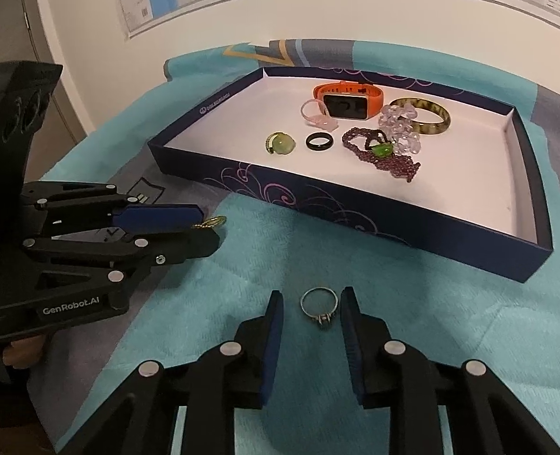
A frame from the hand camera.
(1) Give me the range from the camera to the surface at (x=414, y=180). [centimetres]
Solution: ~16.6 cm
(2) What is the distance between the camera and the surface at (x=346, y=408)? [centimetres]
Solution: ~9.2 cm
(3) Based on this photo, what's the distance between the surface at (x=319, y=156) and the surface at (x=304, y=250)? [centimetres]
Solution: ~8.7 cm
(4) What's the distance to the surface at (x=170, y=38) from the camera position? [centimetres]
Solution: ~46.7 cm
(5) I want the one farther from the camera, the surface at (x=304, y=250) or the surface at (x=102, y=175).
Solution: the surface at (x=102, y=175)
